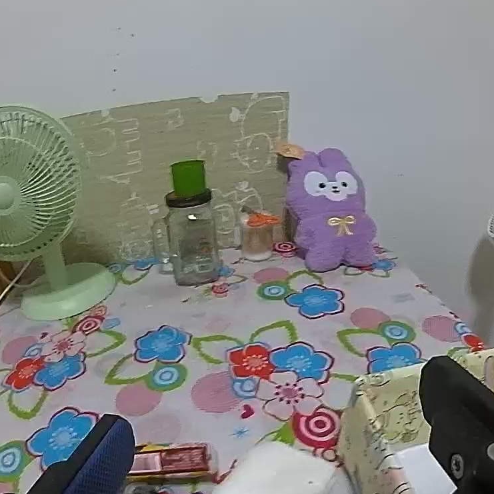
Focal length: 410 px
> Could a parallel gripper set to 6 cm close around the purple plush? True or false?
false
> Find the distance between the purple plush and the camera.
66 cm
